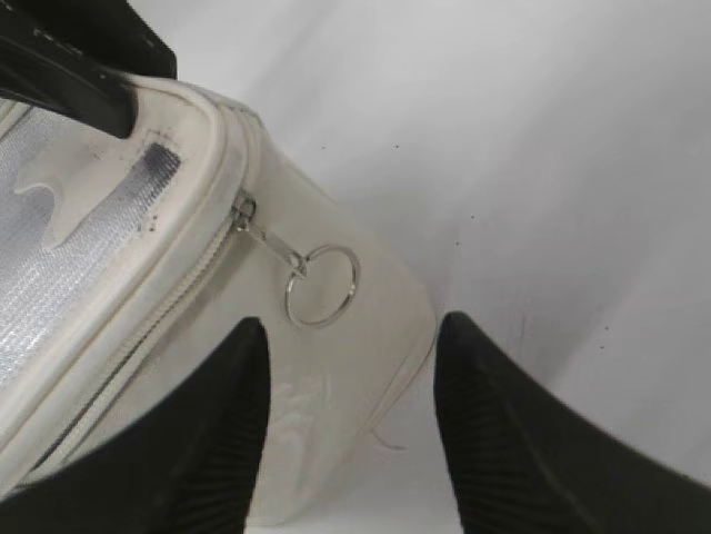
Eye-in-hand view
Q: Estimate depth: the cream zipper located at (167,306). Round it. Answer in a sentence.
A: The distance between the camera and the cream zipper located at (167,306) comes out to 13cm.
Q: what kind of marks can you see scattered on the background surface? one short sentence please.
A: it has a few tiny dark specks scattered over it.
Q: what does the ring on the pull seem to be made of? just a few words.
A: shiny silver-coloured metal
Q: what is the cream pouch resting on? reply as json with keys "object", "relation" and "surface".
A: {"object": "cream pouch", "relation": "on", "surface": "white surface"}
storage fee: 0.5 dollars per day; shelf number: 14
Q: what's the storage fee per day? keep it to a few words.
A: 0.5 dollars per day
